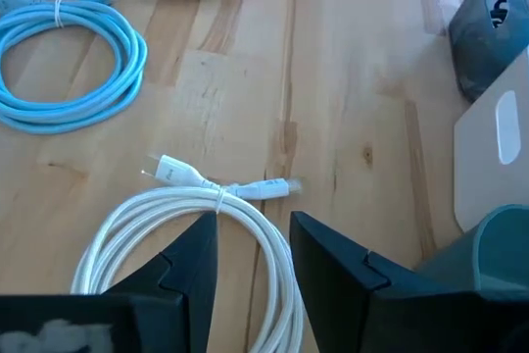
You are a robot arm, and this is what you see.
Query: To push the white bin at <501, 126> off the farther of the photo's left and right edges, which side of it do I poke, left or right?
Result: right
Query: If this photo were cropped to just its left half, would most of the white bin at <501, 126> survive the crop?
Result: no
